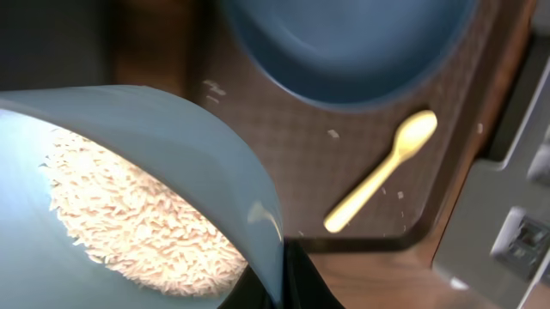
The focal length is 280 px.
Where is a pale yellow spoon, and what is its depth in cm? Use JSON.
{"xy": [417, 128], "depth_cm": 28.1}
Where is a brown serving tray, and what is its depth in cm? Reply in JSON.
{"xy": [318, 163], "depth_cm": 27.7}
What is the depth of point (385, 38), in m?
0.246
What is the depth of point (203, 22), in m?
0.211
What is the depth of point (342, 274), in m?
0.340
